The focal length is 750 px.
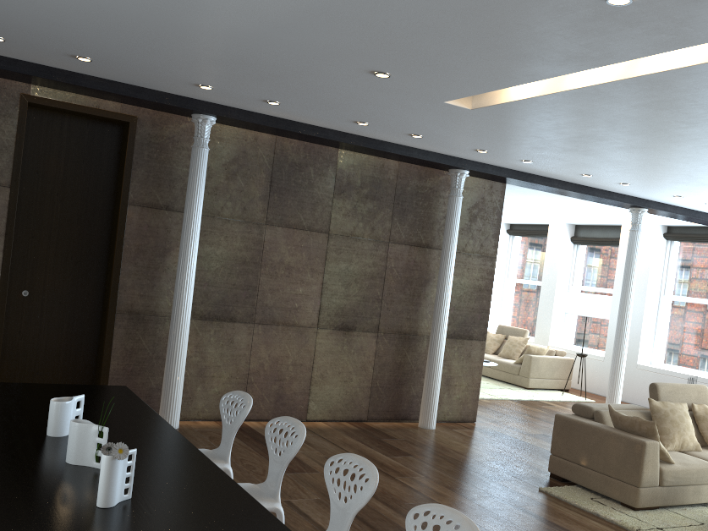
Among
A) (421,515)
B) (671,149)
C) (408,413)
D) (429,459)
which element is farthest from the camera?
(408,413)

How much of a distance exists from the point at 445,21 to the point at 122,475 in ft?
8.86

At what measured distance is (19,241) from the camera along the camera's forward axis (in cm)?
665

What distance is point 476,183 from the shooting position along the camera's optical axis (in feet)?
28.9

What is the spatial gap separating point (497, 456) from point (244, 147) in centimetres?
394

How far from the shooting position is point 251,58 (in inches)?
201

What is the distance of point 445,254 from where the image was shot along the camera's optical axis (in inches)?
328

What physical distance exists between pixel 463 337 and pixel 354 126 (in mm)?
3078

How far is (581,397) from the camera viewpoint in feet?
40.2

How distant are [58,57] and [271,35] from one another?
2.16m

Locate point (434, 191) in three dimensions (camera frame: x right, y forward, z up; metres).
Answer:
(0.91, 8.52, 0.83)

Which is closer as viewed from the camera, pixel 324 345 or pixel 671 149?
pixel 671 149

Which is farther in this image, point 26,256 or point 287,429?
point 26,256

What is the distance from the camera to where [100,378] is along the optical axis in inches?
270

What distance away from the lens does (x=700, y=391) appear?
7381 millimetres

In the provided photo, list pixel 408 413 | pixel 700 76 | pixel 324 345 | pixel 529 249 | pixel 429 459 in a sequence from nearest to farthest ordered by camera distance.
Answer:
pixel 700 76
pixel 429 459
pixel 324 345
pixel 408 413
pixel 529 249

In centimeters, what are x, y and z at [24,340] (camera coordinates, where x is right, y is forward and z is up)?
(-296, 671, -67)

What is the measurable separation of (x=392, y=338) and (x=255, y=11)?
16.0 feet

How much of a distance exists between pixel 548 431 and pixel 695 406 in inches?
85.0

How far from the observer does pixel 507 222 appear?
51.3ft

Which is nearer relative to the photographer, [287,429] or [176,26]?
[287,429]

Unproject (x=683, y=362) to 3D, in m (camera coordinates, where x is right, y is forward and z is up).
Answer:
(5.27, 12.00, -1.55)

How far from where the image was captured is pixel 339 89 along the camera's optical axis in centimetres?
567
